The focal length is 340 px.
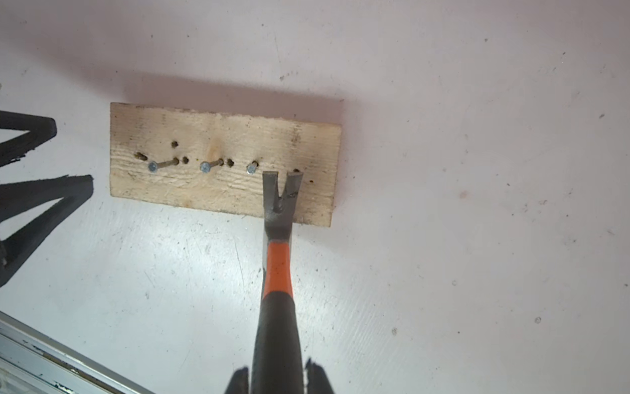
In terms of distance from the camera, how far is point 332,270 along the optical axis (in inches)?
13.04

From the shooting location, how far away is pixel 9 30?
1.012 feet

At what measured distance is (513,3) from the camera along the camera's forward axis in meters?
0.287

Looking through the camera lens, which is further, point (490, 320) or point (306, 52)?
point (490, 320)

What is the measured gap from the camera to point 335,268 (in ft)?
1.085

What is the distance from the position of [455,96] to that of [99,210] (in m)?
0.361

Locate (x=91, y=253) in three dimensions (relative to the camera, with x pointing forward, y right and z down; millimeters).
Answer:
(343, -243, 58)

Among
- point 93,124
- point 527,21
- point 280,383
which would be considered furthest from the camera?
point 93,124

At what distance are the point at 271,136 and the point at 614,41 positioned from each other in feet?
0.914

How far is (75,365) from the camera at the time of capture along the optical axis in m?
0.364

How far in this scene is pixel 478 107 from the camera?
301 mm

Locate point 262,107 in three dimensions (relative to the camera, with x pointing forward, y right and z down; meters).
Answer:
(0.309, -0.050, -0.077)

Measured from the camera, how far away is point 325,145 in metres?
0.276

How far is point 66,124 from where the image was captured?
32.1cm

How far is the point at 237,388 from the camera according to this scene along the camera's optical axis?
0.079m

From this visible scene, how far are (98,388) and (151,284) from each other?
14.3 cm

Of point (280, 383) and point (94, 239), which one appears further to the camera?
point (94, 239)

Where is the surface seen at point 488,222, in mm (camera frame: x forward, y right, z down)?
(316, 151, 21)

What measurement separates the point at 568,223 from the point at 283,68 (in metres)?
0.277

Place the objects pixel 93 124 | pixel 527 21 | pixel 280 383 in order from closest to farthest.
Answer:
pixel 280 383 < pixel 527 21 < pixel 93 124

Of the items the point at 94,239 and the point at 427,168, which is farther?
the point at 94,239

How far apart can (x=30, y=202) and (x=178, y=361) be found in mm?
242

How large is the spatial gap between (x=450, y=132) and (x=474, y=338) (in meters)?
0.181
